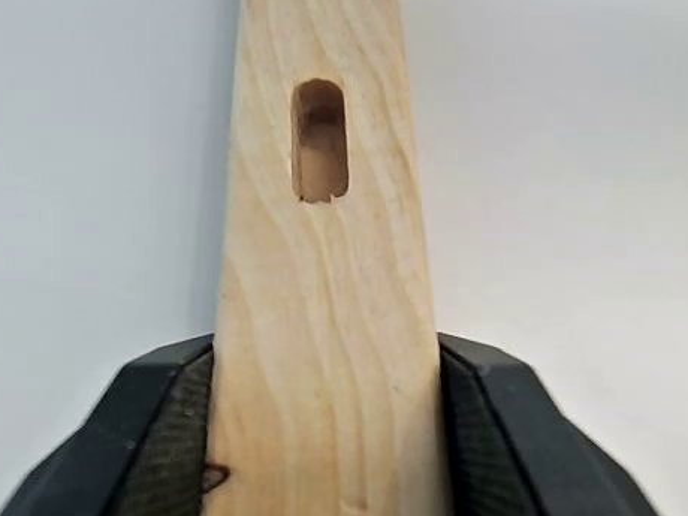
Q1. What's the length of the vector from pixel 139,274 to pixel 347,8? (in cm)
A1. 8.1 cm

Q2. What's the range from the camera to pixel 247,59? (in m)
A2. 0.110 m

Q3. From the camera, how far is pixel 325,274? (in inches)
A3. 3.4 in

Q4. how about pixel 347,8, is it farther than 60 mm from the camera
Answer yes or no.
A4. yes

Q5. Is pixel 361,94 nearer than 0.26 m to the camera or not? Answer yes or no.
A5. yes

